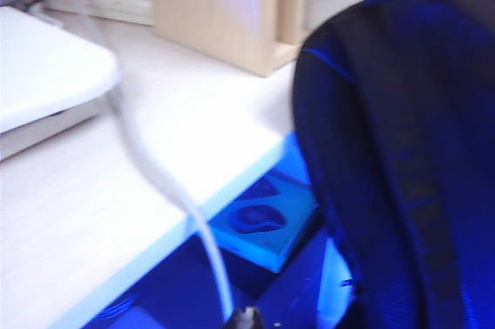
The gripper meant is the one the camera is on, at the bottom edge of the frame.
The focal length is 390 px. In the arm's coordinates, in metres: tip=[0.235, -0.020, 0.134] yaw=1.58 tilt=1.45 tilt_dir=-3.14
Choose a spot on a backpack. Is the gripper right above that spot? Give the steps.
Backpack: pixel (436, 144)
Spot straight below the gripper: below the image
Error right in the image ~ 0.164 m
Error up in the image ~ 0.286 m
Image right, in the arm's axes = (cos(yaw), sin(yaw)) = (cos(1.58), sin(1.58)) = (-0.009, 1.000)
Image up, in the arm's axes = (-sin(yaw), cos(yaw)) = (-1.000, -0.009)
Move = error right * image right + error up * image up = 0.164 * (-0.009, 1.000) + 0.286 * (-1.000, -0.009) = (-0.287, 0.161) m
New position = tip + move = (0.235, -0.020) + (-0.287, 0.161) = (-0.052, 0.141) m
Distance to move = sqrt((-0.287)**2 + 0.161**2) = 0.329 m
Lined up (within 0.02 m)? 0.329 >= 0.02, so no
